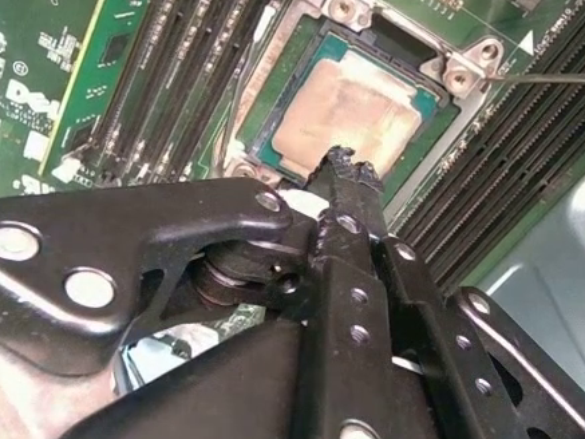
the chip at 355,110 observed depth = 18.3 centimetres
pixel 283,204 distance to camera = 11.5 centimetres
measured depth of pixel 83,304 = 6.6 centimetres
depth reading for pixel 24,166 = 21.1 centimetres
